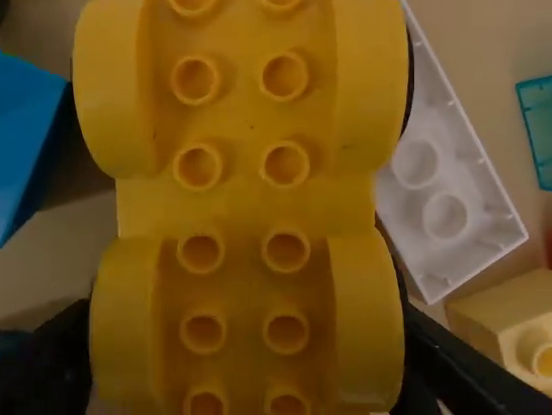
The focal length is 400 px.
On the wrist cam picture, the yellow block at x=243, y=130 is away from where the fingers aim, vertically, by 5 cm up.
